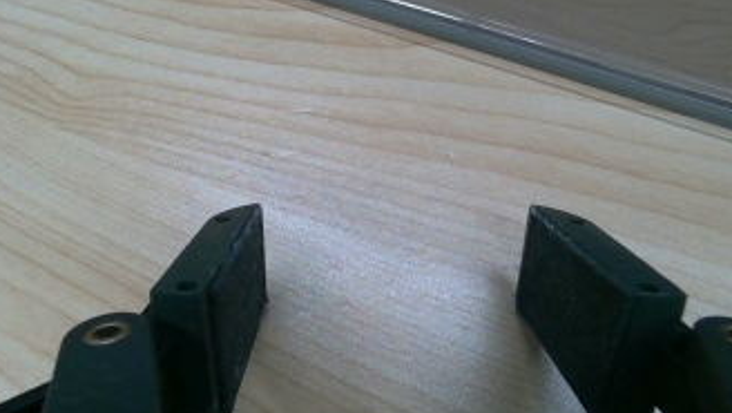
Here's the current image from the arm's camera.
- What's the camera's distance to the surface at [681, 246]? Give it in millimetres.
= 114
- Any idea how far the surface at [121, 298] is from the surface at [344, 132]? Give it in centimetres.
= 6.7
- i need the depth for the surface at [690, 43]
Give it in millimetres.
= 148
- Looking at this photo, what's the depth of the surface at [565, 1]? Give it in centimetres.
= 15.8
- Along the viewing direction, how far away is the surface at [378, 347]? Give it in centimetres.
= 10.0
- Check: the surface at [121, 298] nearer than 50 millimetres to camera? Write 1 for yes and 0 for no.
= 0
